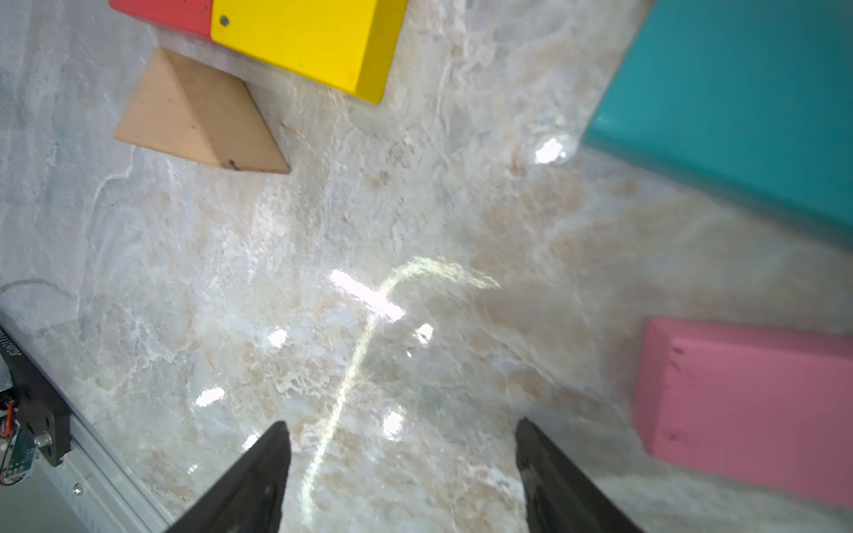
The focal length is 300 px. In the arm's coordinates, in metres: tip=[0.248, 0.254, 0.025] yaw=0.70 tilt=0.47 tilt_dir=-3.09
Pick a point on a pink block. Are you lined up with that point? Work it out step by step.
Pink block: at (744, 398)
Spot straight below the gripper: (426, 405)
Error right in the picture ≈ 0.075 m
Error up in the picture ≈ 0.031 m
Picture right, in the arm's axes = (cos(yaw), sin(yaw)) = (cos(0.70), sin(0.70)) = (0.765, 0.644)
Picture up, in the arm's axes = (-sin(yaw), cos(yaw)) = (-0.644, 0.765)
Move = error right · picture right + error up · picture up = 0.075 · (0.765, 0.644) + 0.031 · (-0.644, 0.765) = (0.037, 0.072) m
Target = tip + move = (0.248, 0.254) + (0.037, 0.072) = (0.285, 0.326) m
Length of the move = √(0.037² + 0.072²) = 0.081 m
Lined up (within 0.02 m)? 0.081 ≥ 0.02, so no
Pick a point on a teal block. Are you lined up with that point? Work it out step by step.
Teal block: at (727, 104)
Spot straight below the gripper: (426, 405)
Error right in the picture ≈ 0.064 m
Error up in the picture ≈ 0.085 m
Picture right, in the arm's axes = (cos(yaw), sin(yaw)) = (cos(0.70), sin(0.70)) = (0.765, 0.644)
Picture up, in the arm's axes = (-sin(yaw), cos(yaw)) = (-0.644, 0.765)
Move = error right · picture right + error up · picture up = 0.064 · (0.765, 0.644) + 0.085 · (-0.644, 0.765) = (-0.006, 0.106) m
Target = tip + move = (0.248, 0.254) + (-0.006, 0.106) = (0.242, 0.360) m
Length of the move = √((-0.006)² + 0.106²) = 0.106 m
Lined up (within 0.02 m)? 0.106 ≥ 0.02, so no
